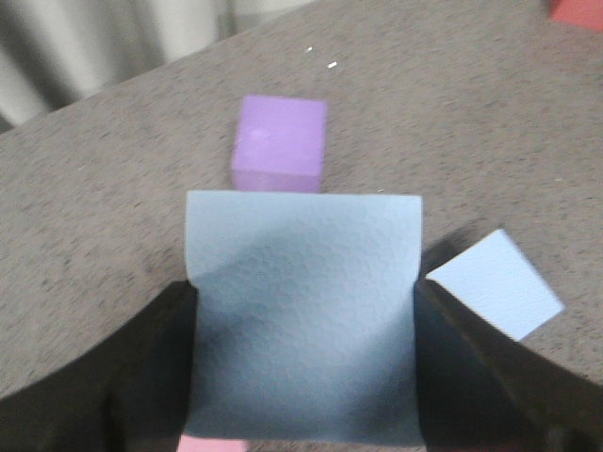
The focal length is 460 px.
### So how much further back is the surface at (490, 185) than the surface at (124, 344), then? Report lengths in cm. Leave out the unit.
29.2

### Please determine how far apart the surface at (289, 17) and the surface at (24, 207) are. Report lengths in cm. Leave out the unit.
28.1

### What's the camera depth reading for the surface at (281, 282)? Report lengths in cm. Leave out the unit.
11.1

